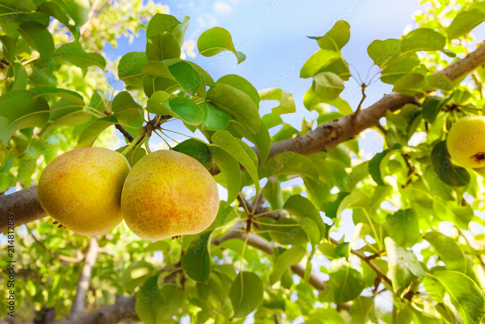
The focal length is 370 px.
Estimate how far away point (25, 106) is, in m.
0.351
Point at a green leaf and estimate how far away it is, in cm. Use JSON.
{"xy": [236, 153], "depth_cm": 27.7}
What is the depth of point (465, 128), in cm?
40.6
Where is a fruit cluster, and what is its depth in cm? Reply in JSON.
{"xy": [129, 194], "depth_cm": 26.8}
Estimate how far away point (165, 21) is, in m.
0.366
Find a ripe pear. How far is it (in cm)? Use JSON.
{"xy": [169, 196], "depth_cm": 26.9}
